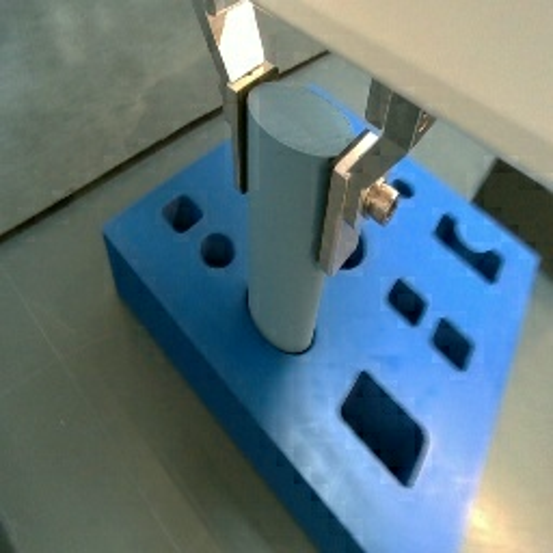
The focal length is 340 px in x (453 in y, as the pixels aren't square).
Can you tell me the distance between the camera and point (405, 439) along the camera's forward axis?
0.195m

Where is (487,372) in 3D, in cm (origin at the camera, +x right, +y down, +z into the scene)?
(13.3, 4.3, 20.5)

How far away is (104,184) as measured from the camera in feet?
0.966

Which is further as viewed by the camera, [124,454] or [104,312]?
[104,312]

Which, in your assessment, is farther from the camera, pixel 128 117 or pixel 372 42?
pixel 128 117

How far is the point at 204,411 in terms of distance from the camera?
216 mm

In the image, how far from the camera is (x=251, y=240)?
0.154 m

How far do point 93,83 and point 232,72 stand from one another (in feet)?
0.714

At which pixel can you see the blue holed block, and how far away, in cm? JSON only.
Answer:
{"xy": [260, 400], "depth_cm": 17.4}

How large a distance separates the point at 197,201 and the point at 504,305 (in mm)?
221

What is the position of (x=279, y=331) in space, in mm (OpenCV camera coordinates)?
(5, 20, 175)

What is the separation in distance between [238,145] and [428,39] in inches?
3.28

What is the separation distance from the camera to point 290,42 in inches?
17.18

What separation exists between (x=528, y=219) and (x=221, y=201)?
302 millimetres

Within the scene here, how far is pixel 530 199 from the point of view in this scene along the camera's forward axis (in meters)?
0.322

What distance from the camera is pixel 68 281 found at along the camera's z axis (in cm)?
24.4

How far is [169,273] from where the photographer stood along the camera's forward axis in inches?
7.95
